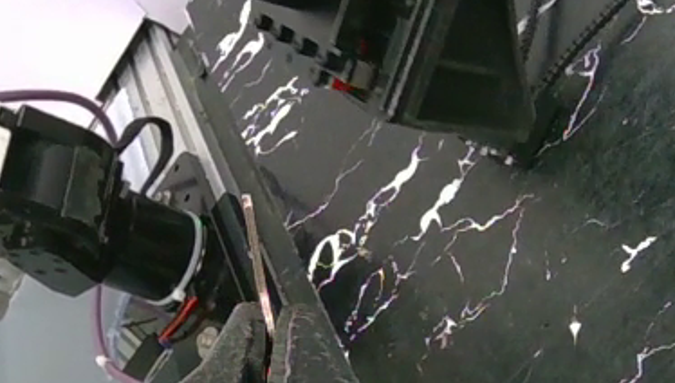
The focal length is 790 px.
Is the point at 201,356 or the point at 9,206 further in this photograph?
the point at 201,356

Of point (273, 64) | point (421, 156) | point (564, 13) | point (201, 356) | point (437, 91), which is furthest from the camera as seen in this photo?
point (273, 64)

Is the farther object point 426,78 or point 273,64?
point 273,64

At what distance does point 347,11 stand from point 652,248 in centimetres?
13.4

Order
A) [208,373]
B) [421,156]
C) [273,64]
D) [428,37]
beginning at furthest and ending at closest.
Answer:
[273,64], [421,156], [428,37], [208,373]

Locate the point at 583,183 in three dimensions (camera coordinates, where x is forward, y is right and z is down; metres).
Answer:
(0.309, 0.096, -0.003)

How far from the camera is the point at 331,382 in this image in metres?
0.10

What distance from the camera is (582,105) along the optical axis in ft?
1.06

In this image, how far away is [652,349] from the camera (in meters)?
0.26

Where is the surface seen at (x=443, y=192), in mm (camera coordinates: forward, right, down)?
(366, 49, 1)

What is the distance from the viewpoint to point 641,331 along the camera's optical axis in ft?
0.88

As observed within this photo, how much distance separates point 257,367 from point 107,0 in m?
0.68

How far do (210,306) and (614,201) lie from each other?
26.9 centimetres

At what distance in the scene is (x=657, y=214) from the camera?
28.0 centimetres

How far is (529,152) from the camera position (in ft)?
1.10

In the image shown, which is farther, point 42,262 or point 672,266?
point 42,262

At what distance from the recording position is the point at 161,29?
73.4 centimetres

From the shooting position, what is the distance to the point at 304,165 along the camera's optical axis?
46.5 centimetres

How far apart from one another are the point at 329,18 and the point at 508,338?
142mm

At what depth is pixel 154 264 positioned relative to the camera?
473 millimetres

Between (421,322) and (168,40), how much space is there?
1.522 ft

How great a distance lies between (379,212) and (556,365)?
134 mm

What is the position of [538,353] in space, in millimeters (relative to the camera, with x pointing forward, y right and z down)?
(295, 76, 61)
